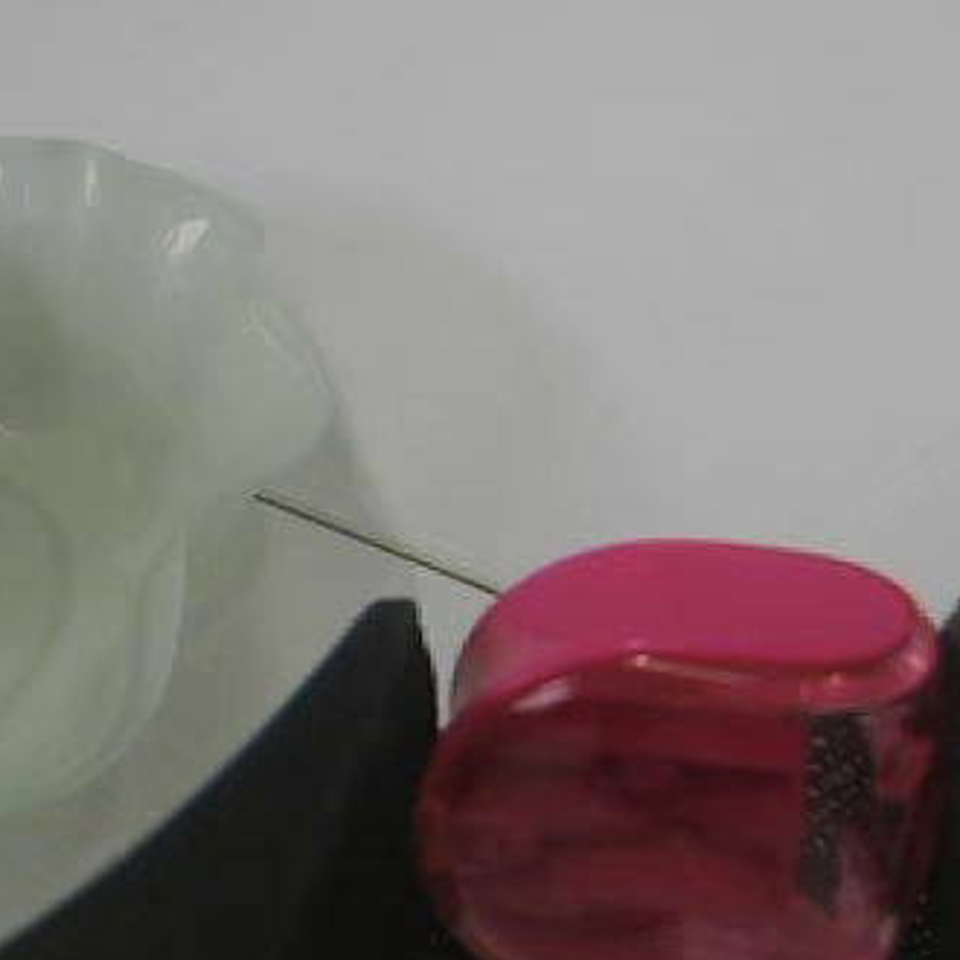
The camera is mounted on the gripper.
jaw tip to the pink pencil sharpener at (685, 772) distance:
2 cm
